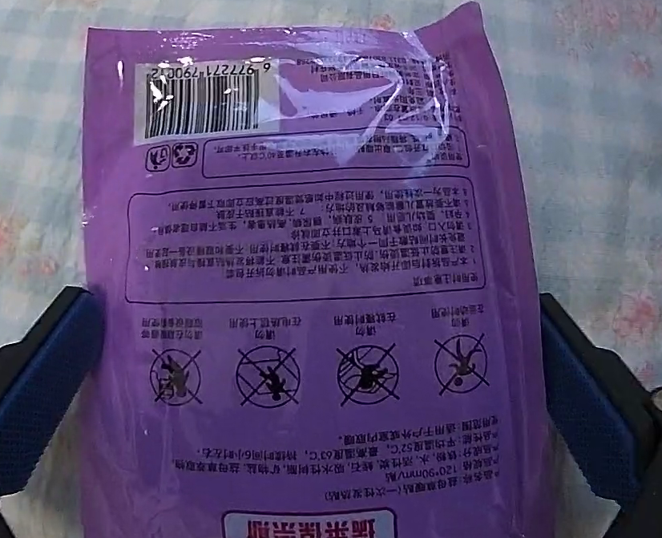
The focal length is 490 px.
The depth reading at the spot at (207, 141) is 91 mm.
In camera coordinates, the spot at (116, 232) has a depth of 89 mm.
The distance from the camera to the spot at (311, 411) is 83 mm.
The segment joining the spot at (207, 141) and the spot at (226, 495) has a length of 66 mm.
